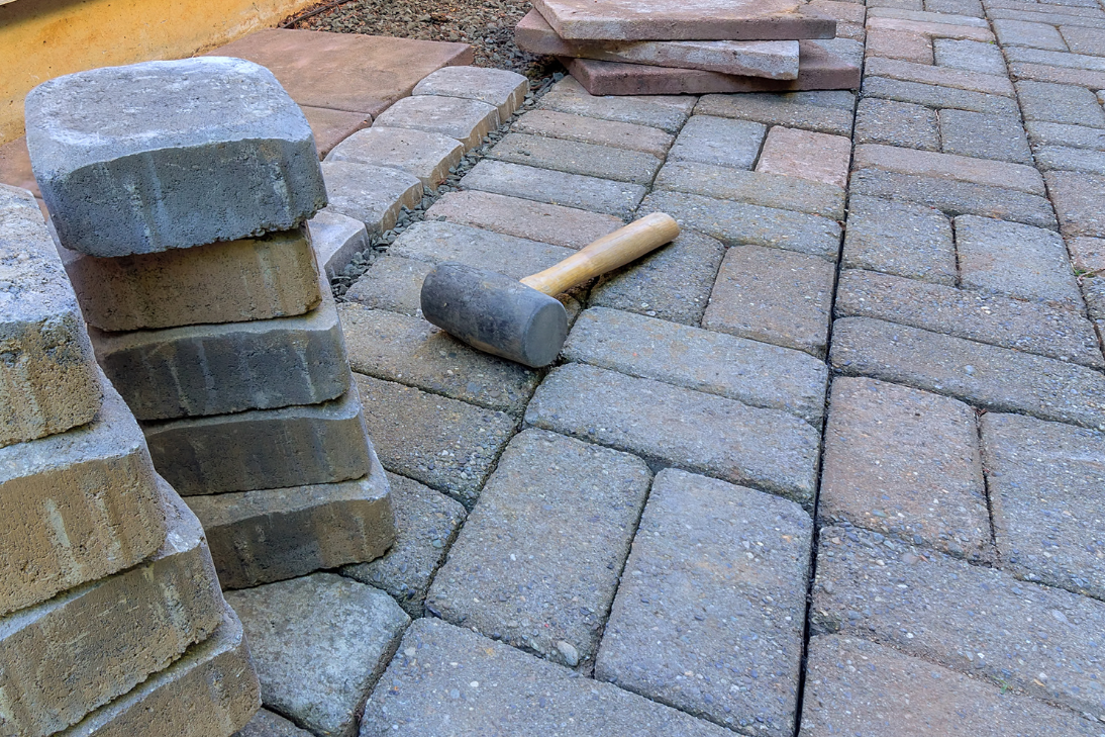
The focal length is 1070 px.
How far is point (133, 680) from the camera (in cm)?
49.9
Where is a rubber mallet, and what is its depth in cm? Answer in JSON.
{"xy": [529, 297], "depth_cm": 82.3}
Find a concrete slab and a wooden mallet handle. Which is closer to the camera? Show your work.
Concrete slab: at (666, 3), depth ~ 142.6 cm
Wooden mallet handle: at (605, 255), depth ~ 95.1 cm
Compare the depths: 95.1 < 142.6
Closer: wooden mallet handle
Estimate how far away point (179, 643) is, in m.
0.507
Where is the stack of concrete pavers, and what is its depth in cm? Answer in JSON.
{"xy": [215, 301], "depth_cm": 59.9}
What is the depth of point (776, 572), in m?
0.672
